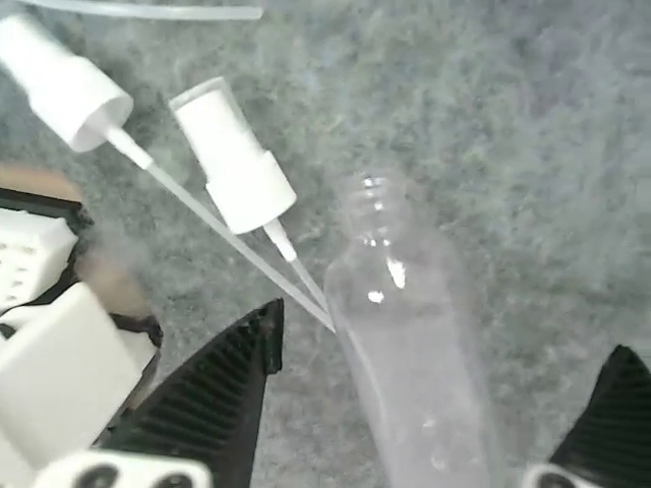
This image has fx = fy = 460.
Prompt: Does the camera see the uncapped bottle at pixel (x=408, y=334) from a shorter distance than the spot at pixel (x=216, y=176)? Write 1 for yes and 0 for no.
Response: 0

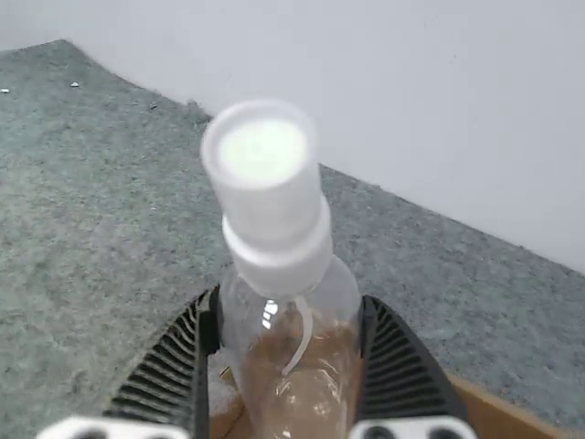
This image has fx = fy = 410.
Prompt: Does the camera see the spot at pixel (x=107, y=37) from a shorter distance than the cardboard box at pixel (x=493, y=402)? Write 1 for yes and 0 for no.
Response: 0

